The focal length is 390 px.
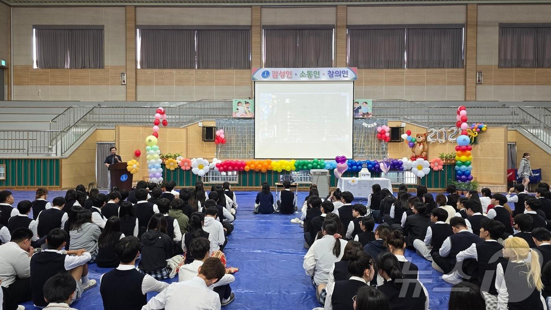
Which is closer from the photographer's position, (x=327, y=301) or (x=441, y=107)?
(x=327, y=301)

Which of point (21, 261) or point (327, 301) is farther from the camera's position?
point (21, 261)

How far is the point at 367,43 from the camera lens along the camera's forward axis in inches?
775

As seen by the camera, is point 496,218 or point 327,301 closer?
point 327,301

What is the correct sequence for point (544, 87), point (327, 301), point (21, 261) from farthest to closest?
point (544, 87)
point (21, 261)
point (327, 301)

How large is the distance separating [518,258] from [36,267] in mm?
4576

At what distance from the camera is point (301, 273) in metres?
5.49

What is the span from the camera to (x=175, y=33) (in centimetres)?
1988

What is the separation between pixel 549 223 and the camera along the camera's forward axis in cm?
645

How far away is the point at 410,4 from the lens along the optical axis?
63.5 feet

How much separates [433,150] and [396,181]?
180cm

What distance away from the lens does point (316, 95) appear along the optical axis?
14789 mm

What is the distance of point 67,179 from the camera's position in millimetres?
14336

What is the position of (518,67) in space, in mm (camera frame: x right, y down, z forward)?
(11949, -4279, 19359)

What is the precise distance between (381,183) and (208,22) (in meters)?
12.6

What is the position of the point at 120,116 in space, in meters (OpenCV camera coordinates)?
(-6.77, -1.70, 17.25)

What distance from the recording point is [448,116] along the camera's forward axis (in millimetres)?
17234

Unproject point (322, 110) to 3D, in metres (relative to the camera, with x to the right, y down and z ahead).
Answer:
(1.78, -1.66, 14.77)

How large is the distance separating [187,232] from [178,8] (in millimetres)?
17173

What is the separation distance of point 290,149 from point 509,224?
9142 mm

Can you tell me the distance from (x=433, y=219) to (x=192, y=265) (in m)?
3.67

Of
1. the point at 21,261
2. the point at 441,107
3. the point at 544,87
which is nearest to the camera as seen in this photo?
the point at 21,261

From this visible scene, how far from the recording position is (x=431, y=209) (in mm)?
6785
